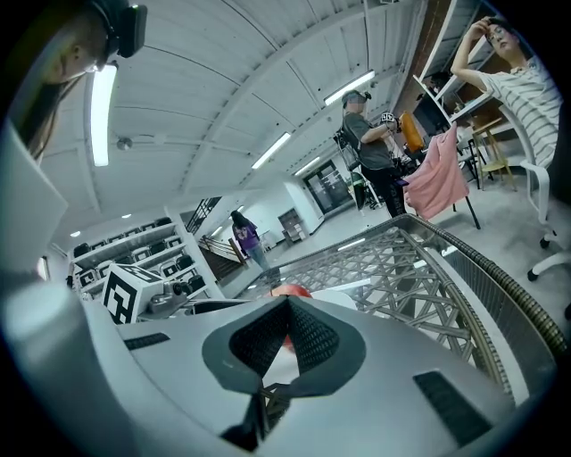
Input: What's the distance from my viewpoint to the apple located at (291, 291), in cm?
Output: 15.9 cm
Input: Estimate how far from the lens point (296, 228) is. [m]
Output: 4.842 m
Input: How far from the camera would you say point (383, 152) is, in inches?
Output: 37.2 in
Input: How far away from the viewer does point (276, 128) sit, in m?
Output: 2.778 m
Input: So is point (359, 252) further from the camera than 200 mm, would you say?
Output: yes
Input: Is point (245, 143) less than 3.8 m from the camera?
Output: yes
